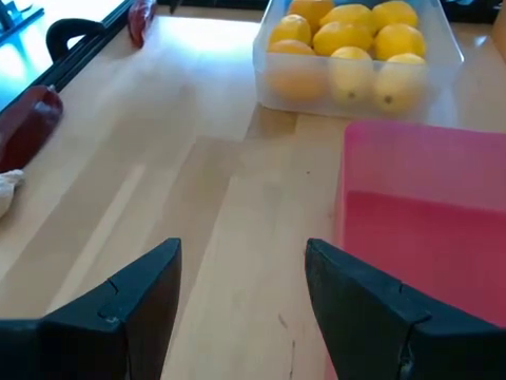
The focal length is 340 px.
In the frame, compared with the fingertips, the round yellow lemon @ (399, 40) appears higher.
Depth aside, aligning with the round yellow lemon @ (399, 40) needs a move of 190 millimeters right and 86 millimeters up.
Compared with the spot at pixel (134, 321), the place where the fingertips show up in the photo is higher.
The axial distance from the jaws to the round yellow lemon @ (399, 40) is 311 millimeters.
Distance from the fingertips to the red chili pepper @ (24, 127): 307 millimeters.
